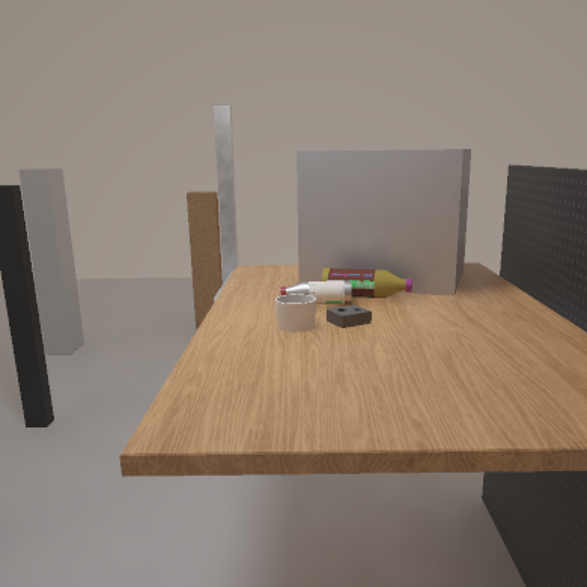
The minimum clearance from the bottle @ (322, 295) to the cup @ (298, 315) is 0.12 m.
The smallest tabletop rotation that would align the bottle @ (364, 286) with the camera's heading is 74°.
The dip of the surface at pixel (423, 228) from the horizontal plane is 90°.
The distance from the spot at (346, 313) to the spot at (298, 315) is 0.10 m.
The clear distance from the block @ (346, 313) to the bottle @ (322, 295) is 0.09 m.
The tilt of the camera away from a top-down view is 77°.
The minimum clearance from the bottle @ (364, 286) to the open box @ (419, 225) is 0.03 m.
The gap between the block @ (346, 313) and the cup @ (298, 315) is 0.03 m.
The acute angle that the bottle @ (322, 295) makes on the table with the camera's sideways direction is 0°.
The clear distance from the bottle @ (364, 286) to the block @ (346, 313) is 0.14 m.
